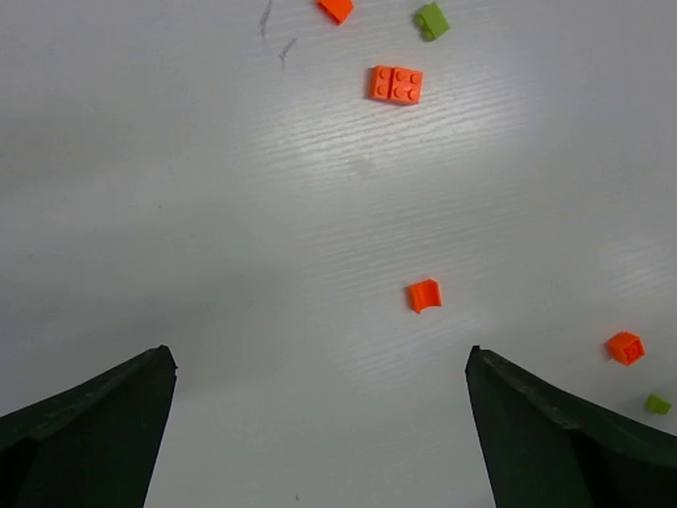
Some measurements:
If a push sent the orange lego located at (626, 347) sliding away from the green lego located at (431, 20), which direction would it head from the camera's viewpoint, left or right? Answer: right
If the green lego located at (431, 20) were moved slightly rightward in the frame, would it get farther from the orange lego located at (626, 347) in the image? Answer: no
